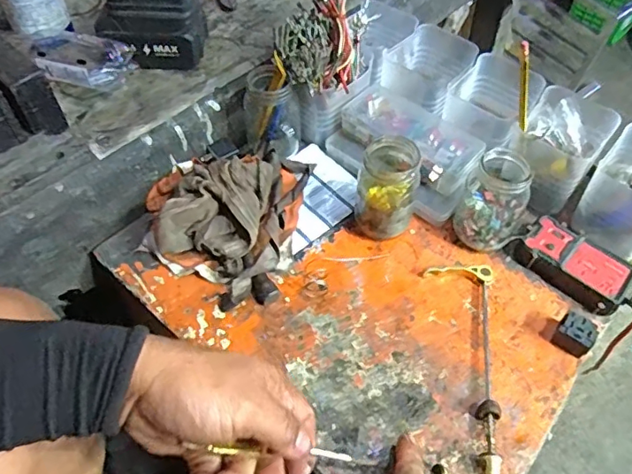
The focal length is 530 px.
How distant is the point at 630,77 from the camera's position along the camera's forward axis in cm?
148.5

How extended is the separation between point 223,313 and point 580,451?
0.720m

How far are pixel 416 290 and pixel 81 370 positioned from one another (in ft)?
1.015

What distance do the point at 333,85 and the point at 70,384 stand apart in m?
0.387

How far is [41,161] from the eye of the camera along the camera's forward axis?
51.1 cm

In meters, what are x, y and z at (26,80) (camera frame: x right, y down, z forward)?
(-0.254, -0.138, 0.465)

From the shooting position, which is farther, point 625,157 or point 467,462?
point 625,157

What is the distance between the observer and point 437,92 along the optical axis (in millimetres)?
604

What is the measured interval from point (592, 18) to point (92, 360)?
5.604 feet

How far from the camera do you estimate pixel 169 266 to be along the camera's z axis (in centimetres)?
54.9

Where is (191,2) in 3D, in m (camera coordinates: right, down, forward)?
(-0.136, -0.257, 0.562)

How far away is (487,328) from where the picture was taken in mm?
511

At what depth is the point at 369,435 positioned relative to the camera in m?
0.461

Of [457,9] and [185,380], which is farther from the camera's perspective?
[457,9]

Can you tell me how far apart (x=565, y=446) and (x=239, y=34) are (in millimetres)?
843

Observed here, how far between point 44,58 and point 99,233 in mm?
194

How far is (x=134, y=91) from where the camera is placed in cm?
59.5

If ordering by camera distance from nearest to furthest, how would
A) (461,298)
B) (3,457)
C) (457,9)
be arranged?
(3,457) → (461,298) → (457,9)

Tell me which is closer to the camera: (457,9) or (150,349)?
(150,349)

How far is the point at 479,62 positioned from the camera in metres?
0.618

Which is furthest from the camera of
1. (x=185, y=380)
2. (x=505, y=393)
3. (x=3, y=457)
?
(x=505, y=393)

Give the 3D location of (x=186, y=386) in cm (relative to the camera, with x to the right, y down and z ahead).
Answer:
(-7.8, 9.0, 34.2)

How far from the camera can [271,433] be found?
360mm
